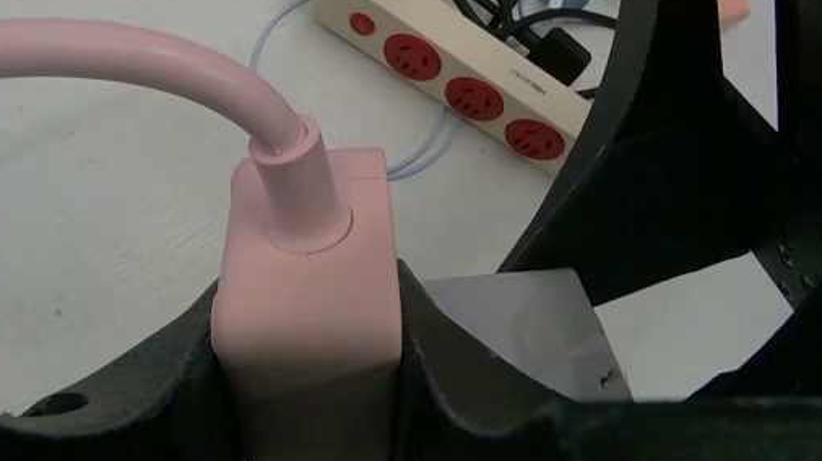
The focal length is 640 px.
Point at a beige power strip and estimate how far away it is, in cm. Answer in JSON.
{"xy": [374, 7], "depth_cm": 35.3}
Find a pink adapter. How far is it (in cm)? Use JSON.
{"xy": [306, 312], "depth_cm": 9.0}
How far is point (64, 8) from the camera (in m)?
0.345
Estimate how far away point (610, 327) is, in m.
0.383
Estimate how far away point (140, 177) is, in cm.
32.6
